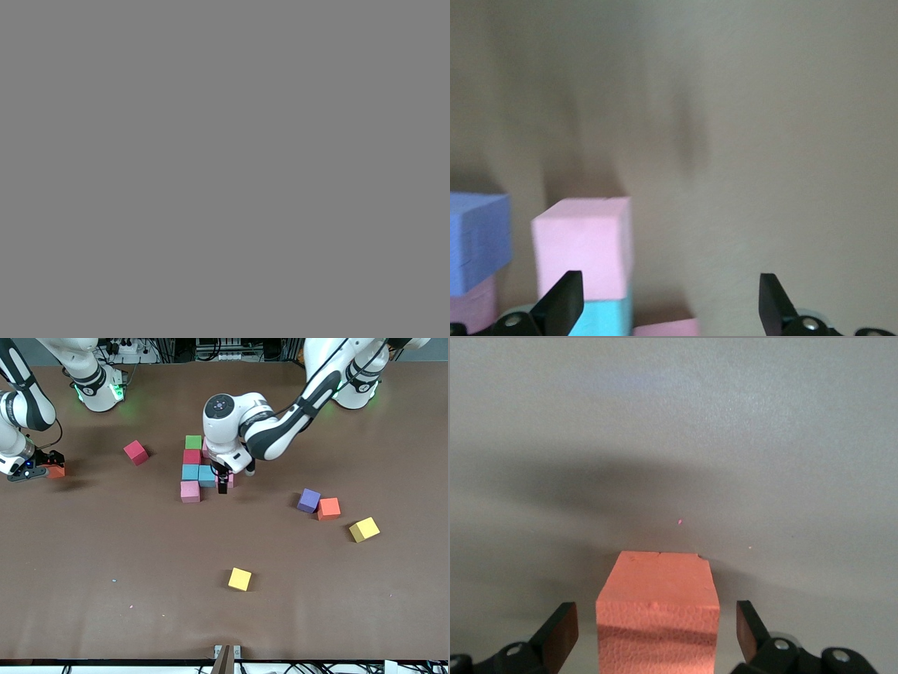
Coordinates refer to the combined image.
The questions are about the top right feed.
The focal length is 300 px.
Relative to the jaws and in their own frame, the purple-blue cube at (471, 242) is 5.7 inches left, 0.4 inches up and 1.9 inches forward.
The distance separating the light blue cube at (599, 327) from the fingertips is 3.5 inches.
The side offset from the fingertips to the pink cube at (584, 245) works out to 2.5 inches left.
According to the wrist camera, the pink cube at (584, 245) sits relative to the claw's center line at 0.4 inches up.
Along where the gripper points, the separation between its tips and the pink cube at (584, 245) is 1.7 inches.
